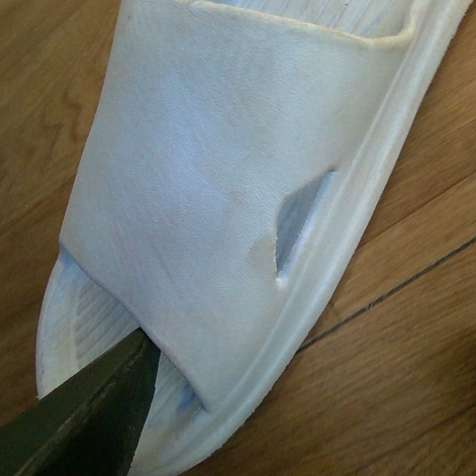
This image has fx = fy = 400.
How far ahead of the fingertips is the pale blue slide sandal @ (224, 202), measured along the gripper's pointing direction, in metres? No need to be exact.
0.01m
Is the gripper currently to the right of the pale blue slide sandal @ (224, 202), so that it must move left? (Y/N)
Y
